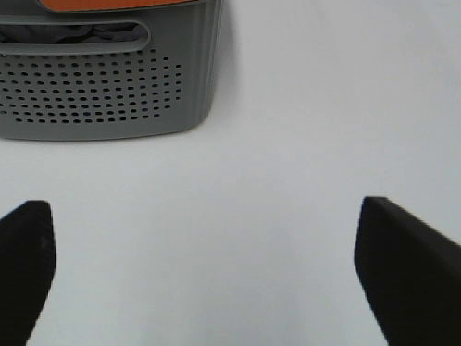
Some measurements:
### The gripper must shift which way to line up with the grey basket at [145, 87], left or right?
left

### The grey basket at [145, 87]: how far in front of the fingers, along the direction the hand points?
0.259 meters

